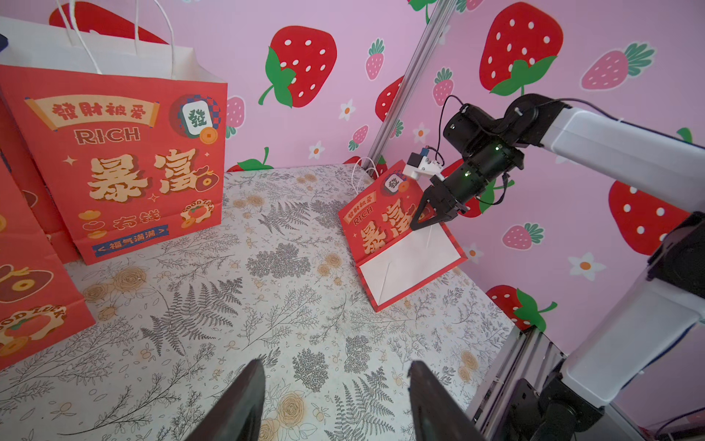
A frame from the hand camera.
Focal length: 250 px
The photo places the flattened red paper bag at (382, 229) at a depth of 549 millimetres.
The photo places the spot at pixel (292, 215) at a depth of 608 millimetres.
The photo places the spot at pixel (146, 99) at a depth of 277 millimetres.
